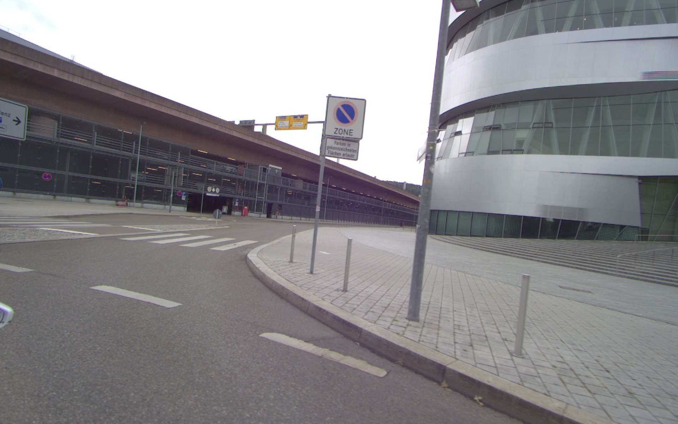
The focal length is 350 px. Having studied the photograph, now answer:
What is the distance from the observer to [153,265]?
24.6 ft

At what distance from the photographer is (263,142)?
51.9 metres

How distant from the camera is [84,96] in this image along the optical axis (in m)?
34.5

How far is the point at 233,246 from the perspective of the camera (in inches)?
484

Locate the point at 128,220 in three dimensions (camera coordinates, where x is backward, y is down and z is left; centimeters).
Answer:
(-2016, -6, 1230)

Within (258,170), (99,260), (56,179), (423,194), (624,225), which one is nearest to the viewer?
(423,194)

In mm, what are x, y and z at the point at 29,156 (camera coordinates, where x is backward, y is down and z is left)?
(-27836, -5012, 24851)

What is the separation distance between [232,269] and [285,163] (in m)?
56.7

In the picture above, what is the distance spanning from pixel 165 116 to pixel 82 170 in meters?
10.3

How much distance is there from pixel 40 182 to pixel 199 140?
2067 centimetres

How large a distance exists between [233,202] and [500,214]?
35751mm

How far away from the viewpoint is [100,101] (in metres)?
36.0

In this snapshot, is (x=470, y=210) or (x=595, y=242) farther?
(x=470, y=210)

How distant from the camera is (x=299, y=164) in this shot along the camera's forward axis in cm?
6643

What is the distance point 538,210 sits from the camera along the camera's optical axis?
145 feet

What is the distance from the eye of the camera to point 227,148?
51.3m

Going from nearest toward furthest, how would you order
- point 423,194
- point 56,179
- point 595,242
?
point 423,194 < point 56,179 < point 595,242

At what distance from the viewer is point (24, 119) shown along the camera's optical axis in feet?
30.7

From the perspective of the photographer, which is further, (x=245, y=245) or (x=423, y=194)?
(x=245, y=245)

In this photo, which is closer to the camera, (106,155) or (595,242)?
(106,155)

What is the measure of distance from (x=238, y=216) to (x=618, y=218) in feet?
153

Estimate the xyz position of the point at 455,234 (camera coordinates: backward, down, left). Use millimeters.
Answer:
(-51027, 1774, -16869)

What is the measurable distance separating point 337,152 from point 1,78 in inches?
1508
